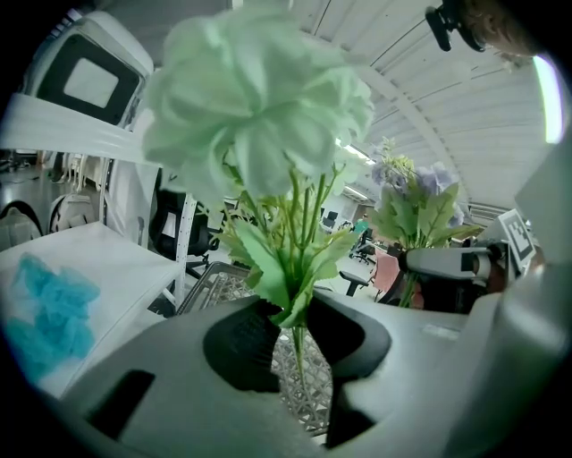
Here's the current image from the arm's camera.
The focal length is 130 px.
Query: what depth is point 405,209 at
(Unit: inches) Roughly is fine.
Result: Roughly 6 in.
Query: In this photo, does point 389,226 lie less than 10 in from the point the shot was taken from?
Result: Yep.
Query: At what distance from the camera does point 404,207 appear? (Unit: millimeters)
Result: Depth: 143 mm.
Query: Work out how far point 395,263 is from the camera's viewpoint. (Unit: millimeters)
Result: Looks like 1665 mm.
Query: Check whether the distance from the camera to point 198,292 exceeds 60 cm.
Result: Nope.
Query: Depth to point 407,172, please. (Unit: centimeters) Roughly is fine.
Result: About 15 cm.
